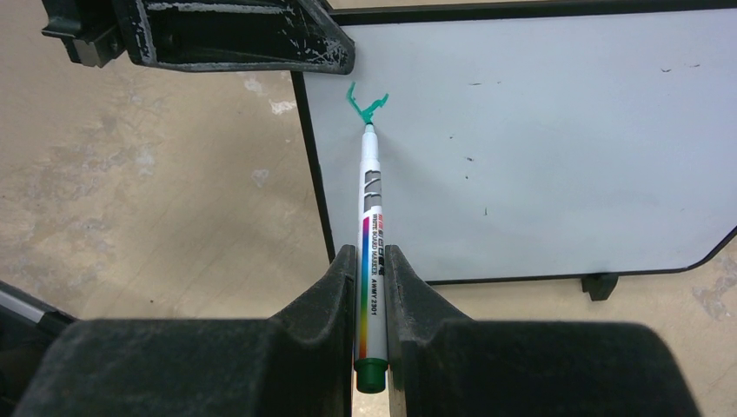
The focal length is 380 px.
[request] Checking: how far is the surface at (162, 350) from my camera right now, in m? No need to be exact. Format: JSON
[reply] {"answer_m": 0.03}
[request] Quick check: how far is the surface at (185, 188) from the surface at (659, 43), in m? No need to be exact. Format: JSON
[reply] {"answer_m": 0.35}
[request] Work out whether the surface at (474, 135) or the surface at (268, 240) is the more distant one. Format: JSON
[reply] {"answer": "surface at (268, 240)"}
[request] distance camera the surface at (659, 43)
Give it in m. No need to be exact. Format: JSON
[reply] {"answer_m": 0.17}
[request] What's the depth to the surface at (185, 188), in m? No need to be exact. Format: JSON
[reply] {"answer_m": 0.34}
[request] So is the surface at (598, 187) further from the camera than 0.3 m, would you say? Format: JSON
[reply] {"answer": false}
